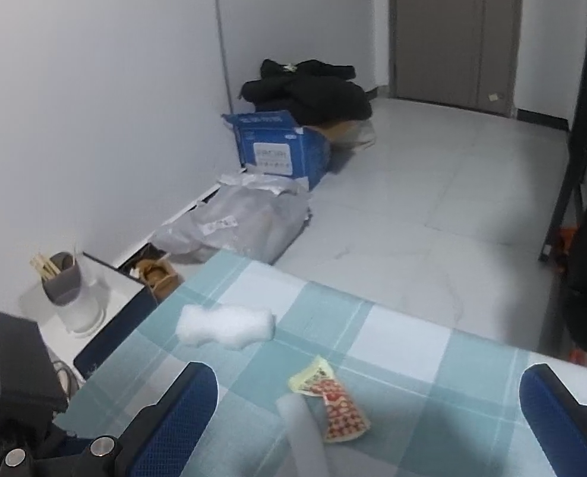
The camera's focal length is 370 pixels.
pixel x=177, y=269 camera distance (centimetres): 110.3
pixel x=201, y=152 depth estimate (centimetres): 123.7
deeper of pixel x=270, y=112 and pixel x=533, y=382: pixel x=270, y=112
pixel x=227, y=400 or pixel x=197, y=474 farther away: pixel x=227, y=400
3D dist pixel x=197, y=474 to pixel x=533, y=382 (centimetres): 24.1
pixel x=106, y=77 distance from viewpoint (centimetres): 85.1
